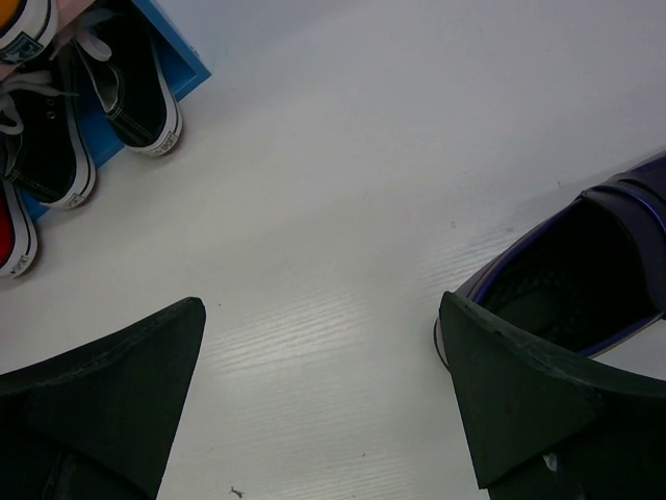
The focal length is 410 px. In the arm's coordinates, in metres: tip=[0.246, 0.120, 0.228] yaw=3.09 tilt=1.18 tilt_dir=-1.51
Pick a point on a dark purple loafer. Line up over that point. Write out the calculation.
Dark purple loafer: at (579, 283)
Spot straight below the gripper: (396, 344)
Error right in the image ≈ 0.136 m
Error up in the image ≈ 0.036 m
Image right, in the arm's axes = (cos(yaw), sin(yaw)) = (cos(3.09), sin(3.09)) = (-0.999, 0.052)
Image up, in the arm's axes = (-sin(yaw), cos(yaw)) = (-0.052, -0.999)
Move = error right × image right + error up × image up = 0.136 × (-0.999, 0.052) + 0.036 × (-0.052, -0.999) = (-0.138, -0.029) m
Target = tip + move = (0.246, 0.120) + (-0.138, -0.029) = (0.108, 0.091) m
Length of the move = √((-0.138)² + (-0.029)²) = 0.141 m
Lined up already (within 0.02 m)? 0.141 ≥ 0.02, so no
